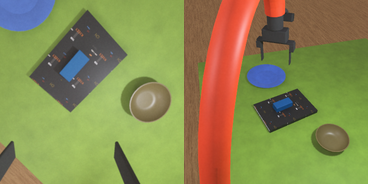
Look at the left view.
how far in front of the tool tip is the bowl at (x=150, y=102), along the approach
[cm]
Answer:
Along the gripper's pointing direction, the bowl at (x=150, y=102) lies ahead of the fingertips by 29.3 centimetres.
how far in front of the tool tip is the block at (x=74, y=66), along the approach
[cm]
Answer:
Along the gripper's pointing direction, the block at (x=74, y=66) lies ahead of the fingertips by 24.4 centimetres.
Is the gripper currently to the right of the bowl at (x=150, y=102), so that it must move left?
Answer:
No.
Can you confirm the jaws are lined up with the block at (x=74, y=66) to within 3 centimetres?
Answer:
No.
